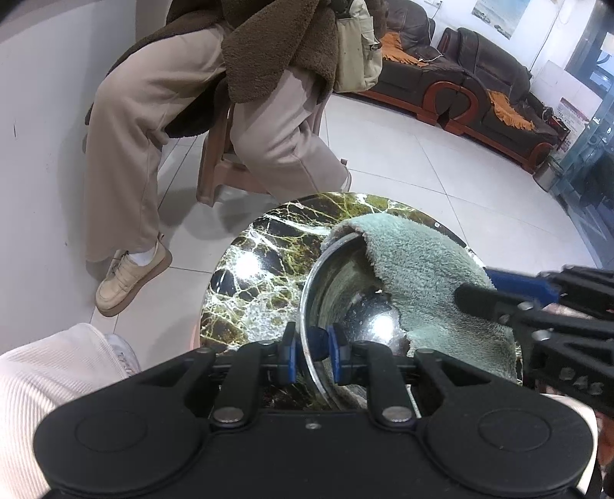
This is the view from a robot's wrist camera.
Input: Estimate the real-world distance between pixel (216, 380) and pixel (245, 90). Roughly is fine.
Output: about 0.49 m
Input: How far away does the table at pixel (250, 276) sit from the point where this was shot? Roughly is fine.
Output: about 0.22 m
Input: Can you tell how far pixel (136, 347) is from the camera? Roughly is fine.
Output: about 0.61 m
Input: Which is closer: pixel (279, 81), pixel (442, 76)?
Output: pixel (279, 81)
